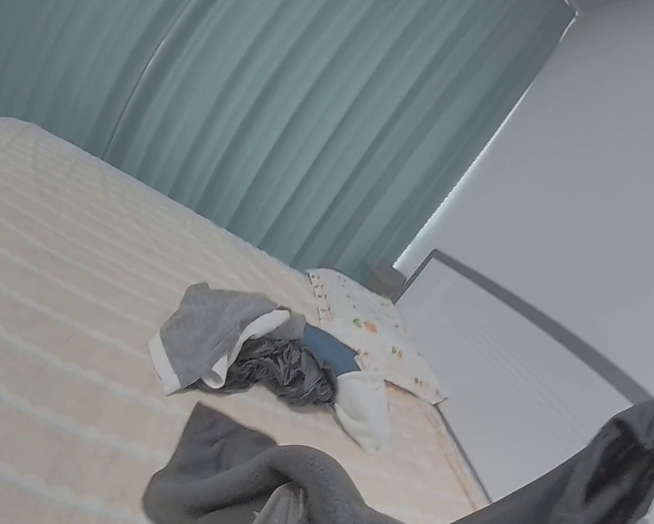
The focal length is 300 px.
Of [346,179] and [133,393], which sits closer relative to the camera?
[133,393]

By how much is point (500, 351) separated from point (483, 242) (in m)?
0.555

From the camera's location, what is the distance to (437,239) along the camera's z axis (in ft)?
5.080

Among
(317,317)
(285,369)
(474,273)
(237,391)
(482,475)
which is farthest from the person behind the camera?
(474,273)

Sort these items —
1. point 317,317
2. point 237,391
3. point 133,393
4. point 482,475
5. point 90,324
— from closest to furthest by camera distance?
point 133,393 < point 90,324 < point 237,391 < point 482,475 < point 317,317

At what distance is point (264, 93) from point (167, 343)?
4.707ft

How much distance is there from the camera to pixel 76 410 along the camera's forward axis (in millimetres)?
236

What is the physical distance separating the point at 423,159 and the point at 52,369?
178.4cm

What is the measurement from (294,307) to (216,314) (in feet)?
1.655

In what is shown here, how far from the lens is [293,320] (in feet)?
1.689

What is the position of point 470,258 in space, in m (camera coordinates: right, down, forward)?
(0.601, -0.033, 1.217)

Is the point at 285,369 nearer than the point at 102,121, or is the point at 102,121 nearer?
the point at 285,369

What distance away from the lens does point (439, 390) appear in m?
0.878

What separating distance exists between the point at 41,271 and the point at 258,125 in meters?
1.322

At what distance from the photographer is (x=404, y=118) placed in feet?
5.182

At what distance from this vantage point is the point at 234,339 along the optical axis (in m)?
0.403

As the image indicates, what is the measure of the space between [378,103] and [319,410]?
153.7cm

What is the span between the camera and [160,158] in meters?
1.458

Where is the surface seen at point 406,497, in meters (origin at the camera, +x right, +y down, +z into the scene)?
(0.154, 0.418, 0.430)

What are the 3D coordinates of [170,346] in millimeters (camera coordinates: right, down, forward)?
(-231, 116, 394)

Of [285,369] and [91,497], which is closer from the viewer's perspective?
[91,497]

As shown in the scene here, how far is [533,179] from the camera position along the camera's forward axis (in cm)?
114.7

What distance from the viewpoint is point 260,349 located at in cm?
45.6
